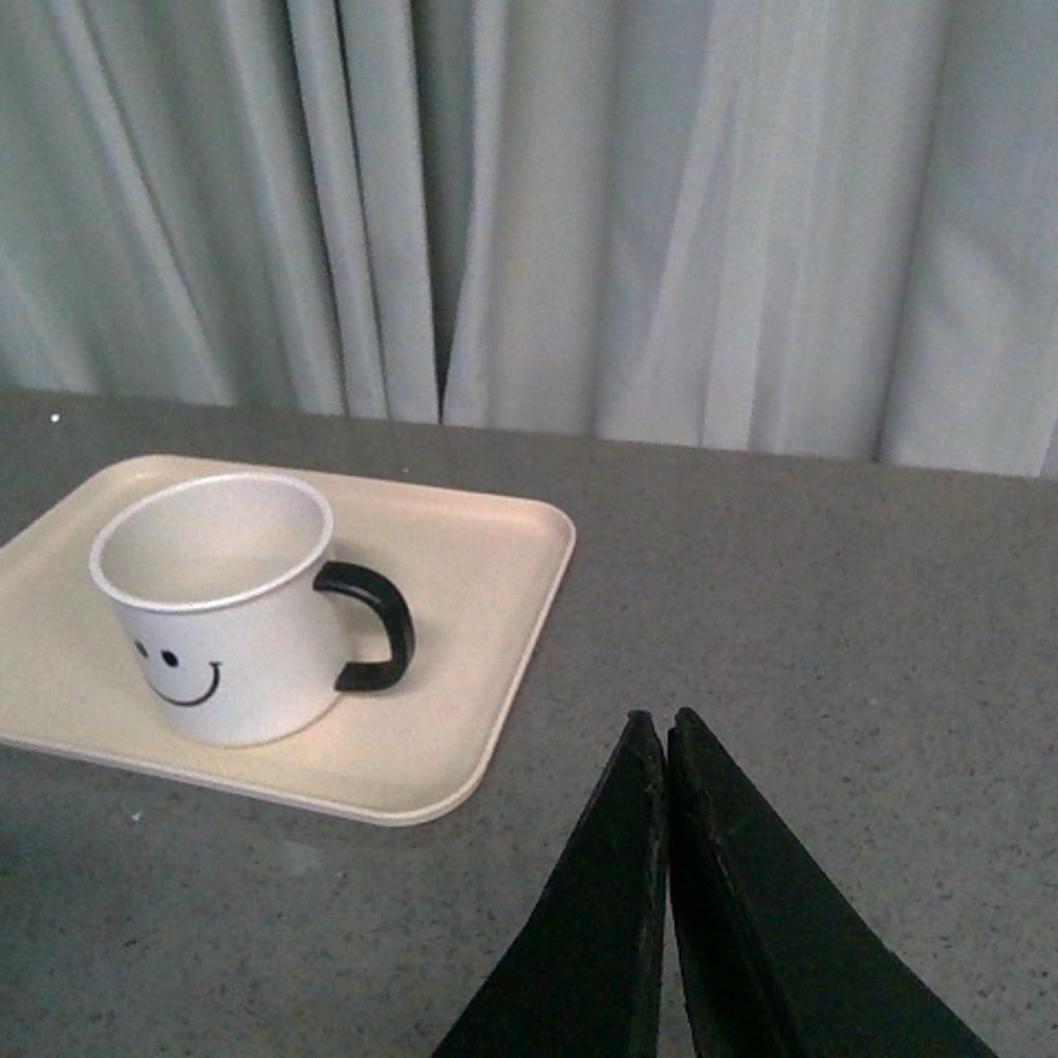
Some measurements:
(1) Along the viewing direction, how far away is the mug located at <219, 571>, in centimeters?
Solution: Roughly 40.9 centimeters
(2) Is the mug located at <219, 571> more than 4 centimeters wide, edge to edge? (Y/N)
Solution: Y
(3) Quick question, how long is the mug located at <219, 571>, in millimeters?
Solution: Roughly 120 millimeters
